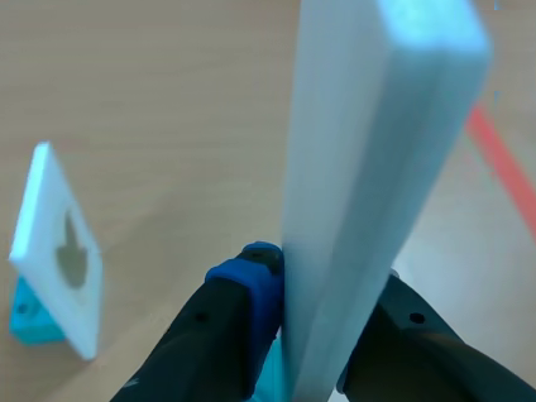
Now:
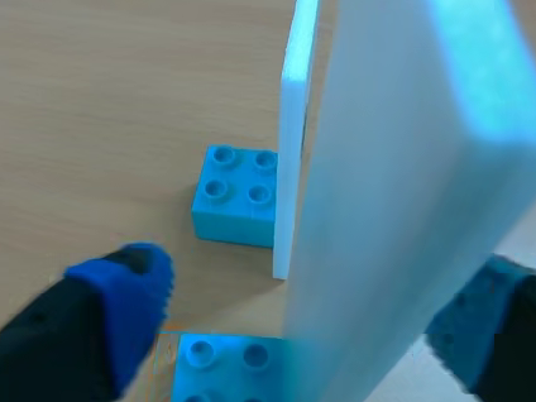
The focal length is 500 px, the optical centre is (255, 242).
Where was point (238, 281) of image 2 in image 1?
[56, 370]
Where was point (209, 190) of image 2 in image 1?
[19, 310]
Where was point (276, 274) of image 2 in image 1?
[84, 358]
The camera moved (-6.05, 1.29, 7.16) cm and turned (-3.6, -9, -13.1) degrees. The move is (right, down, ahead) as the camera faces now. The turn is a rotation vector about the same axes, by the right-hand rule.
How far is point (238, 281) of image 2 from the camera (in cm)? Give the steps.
Match in image 1: (56, 370)
Lens distortion: small
Without the rotation = (56, 370) rotated by (3.6, 9, 13.1) degrees = (125, 295)
Shift in x = 125 − 238 = -113 px
Pixels from centre = 125 − 255 = -130 px
Depth = (focal length × move right − pixels from centre × move ahead) / shift = (500 × (-6.05) − (-130) × 7.16) / (-113) = (-3025 − (-930.8)) / (-113) = -2094.2 / (-113) = 18.5 cm
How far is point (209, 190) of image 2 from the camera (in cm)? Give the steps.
Match in image 1: (19, 310)
Lens distortion: small
Without the rotation = (19, 310) rotated by (3.6, 9, 13.1) degrees = (104, 232)
Shift in x = 104 − 209 = -105 px
Pixels from centre = 104 − 255 = -151 px
Depth = (focal length × move right − pixels from centre × move ahead) / shift = (500 × (-6.05) − (-151) × 7.16) / (-105) = (-3025 − (-1081.16)) / (-105) = -1943.84 / (-105) = 18.5 cm
